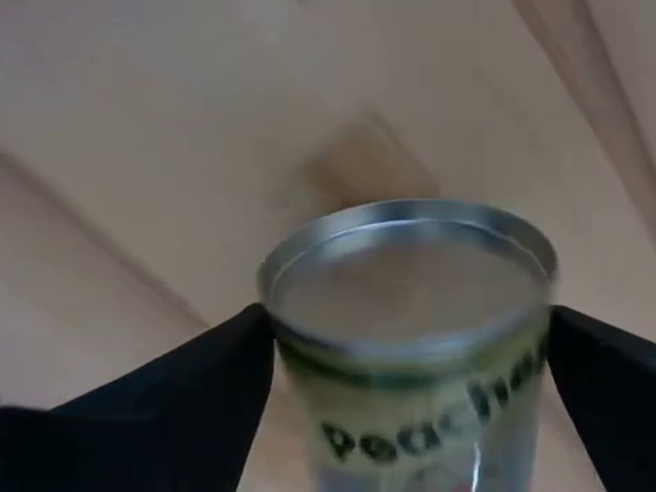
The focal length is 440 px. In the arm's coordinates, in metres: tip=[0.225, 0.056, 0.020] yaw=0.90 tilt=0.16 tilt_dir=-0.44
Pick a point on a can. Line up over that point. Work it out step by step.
Can: pixel (406, 284)
Going straight down, the gripper lands at: (418, 327)
Error right in the picture ≈ -0.004 m
Error up in the picture ≈ 0.011 m
Picture right, in the arm's axes = (cos(yaw), sin(yaw)) = (cos(0.90), sin(0.90)) = (0.622, 0.783)
Picture up, in the arm's axes = (-sin(yaw), cos(yaw)) = (-0.783, 0.622)
Move = error right × picture right + error up × picture up = -0.004 × (0.622, 0.783) + 0.011 × (-0.783, 0.622) = (-0.011, 0.004) m
Target = tip + move = (0.225, 0.056) + (-0.011, 0.004) = (0.214, 0.060) m
Distance to move = √((-0.011)² + 0.004²) = 0.012 m
Lined up already (within 0.02 m)? 0.012 < 0.02, so yes
